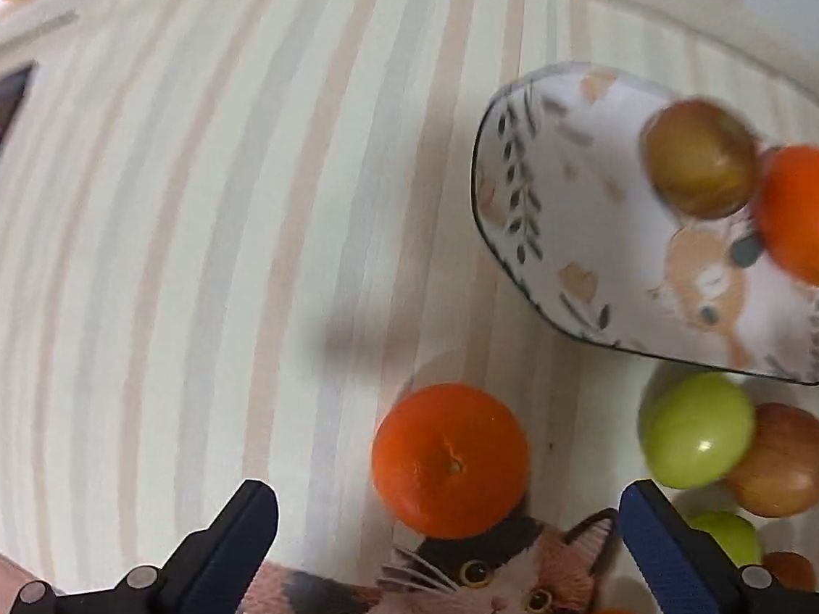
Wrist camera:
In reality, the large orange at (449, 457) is 6.0 centimetres wide.
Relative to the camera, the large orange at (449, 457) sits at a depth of 15.8 centimetres.
